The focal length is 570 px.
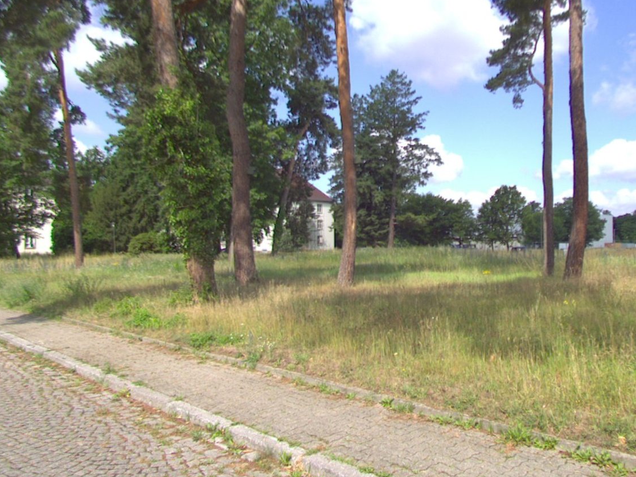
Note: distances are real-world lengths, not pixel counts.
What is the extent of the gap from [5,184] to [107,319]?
58.9 meters

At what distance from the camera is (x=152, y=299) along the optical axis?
1408 centimetres

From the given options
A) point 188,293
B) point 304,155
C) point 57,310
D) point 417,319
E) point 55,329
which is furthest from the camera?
point 304,155

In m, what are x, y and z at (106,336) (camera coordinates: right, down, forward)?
(-3.64, 1.66, 10.38)

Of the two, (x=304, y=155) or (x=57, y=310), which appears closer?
(x=57, y=310)

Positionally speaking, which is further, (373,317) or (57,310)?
(57,310)

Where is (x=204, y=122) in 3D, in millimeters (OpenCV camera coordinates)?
(-2354, -2389, 12359)

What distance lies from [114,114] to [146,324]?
12.1 metres

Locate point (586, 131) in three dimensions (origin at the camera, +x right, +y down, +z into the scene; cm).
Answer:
(797, -310, 1608)

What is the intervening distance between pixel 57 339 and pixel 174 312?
6.15 feet

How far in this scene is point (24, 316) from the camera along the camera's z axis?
46.0ft

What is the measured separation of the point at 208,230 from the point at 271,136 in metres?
35.8

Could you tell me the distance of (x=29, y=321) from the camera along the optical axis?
13161 mm

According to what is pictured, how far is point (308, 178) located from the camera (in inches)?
2422

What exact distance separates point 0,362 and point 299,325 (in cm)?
423

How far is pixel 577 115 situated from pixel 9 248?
60.8 meters

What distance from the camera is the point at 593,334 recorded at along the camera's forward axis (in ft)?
23.5

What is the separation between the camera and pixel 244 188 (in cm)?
1893

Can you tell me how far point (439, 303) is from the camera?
415 inches

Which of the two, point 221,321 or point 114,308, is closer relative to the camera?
point 221,321

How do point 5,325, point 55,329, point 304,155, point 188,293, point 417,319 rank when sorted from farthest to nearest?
point 304,155
point 188,293
point 5,325
point 55,329
point 417,319

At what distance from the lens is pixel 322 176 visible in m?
60.7

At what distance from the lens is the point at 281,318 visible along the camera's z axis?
29.4ft
